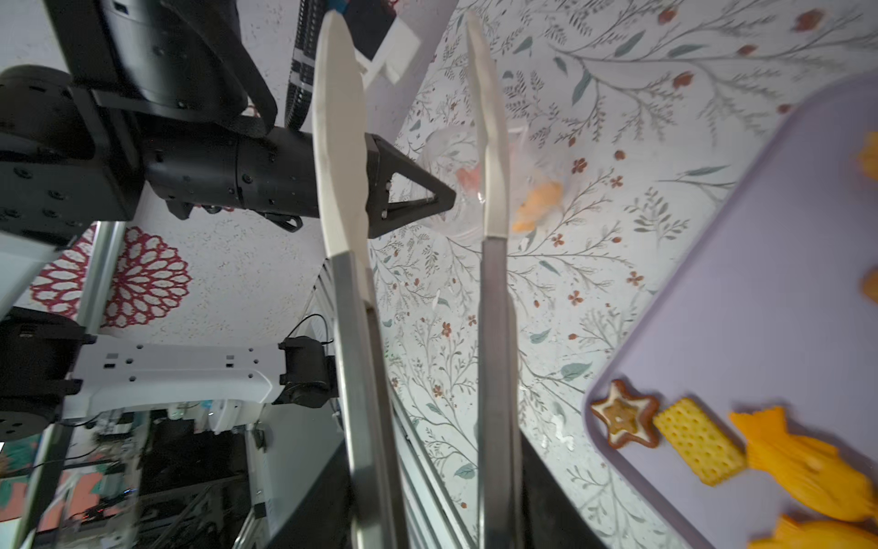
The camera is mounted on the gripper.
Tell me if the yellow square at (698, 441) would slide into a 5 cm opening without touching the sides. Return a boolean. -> true
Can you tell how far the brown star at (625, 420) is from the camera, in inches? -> 9.7 in
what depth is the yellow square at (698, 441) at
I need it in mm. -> 220 mm
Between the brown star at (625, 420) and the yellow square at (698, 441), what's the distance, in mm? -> 45 mm
